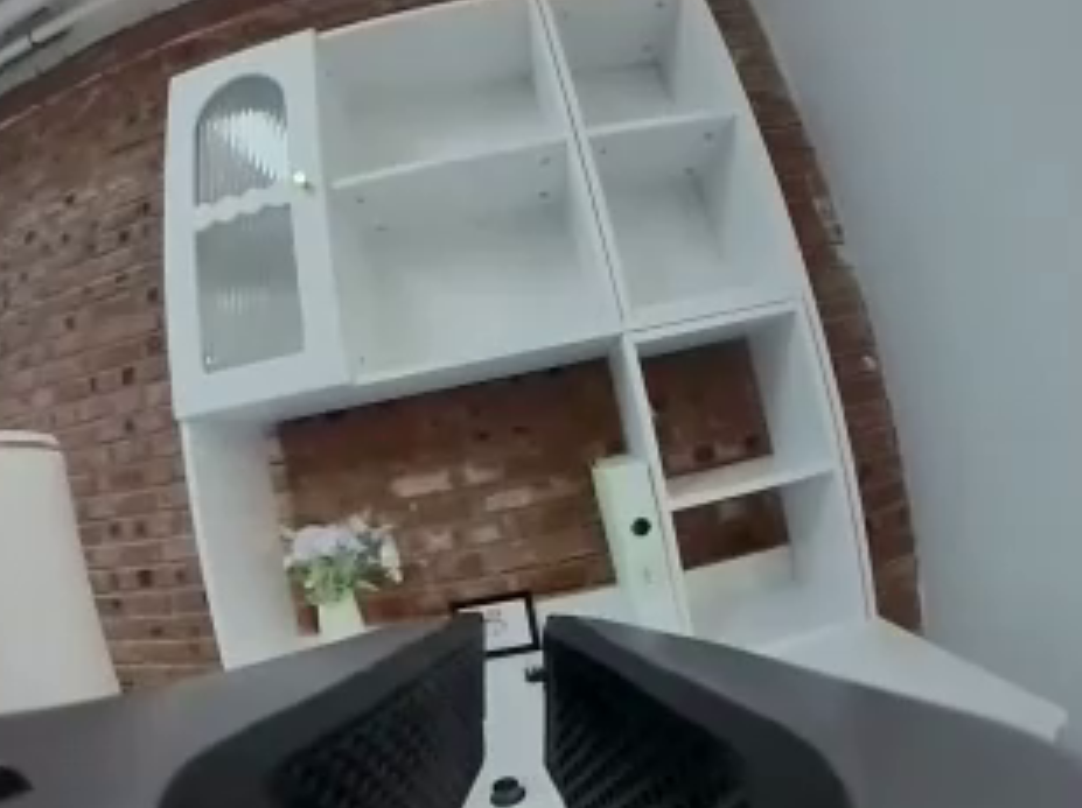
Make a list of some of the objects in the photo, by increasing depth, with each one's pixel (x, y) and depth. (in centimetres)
- flower bouquet in vase: [330, 564], 78.2 cm
- black picture frame: [512, 620], 91.9 cm

